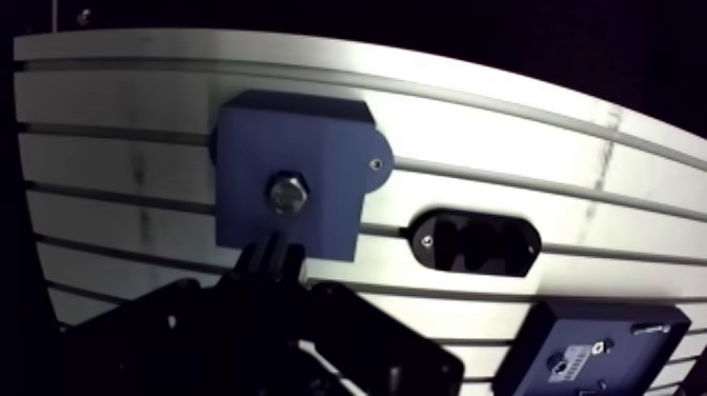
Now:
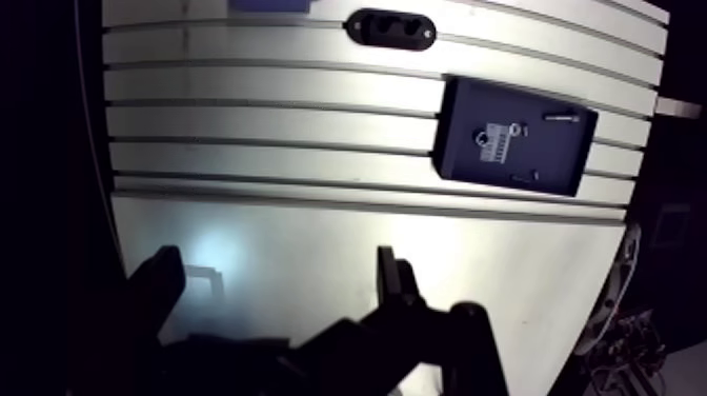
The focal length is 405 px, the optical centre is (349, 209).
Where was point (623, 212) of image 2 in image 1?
[674, 388]
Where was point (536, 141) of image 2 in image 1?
[615, 354]
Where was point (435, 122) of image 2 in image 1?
[504, 349]
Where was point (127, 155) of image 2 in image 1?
hidden
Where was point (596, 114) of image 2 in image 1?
[688, 323]
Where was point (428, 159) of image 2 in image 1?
[486, 385]
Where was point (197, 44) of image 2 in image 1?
[164, 231]
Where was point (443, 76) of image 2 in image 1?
[530, 299]
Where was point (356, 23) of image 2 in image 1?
[426, 237]
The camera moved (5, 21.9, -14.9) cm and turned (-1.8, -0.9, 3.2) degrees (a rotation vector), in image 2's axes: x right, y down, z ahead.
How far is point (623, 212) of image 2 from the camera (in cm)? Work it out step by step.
Same point in image 1: (674, 388)
Lens distortion: too large to triangulate
Estimated depth: about 55.1 cm
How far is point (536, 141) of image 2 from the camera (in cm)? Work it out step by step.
Same point in image 1: (615, 354)
Lens distortion: too large to triangulate
Estimated depth: about 49.4 cm
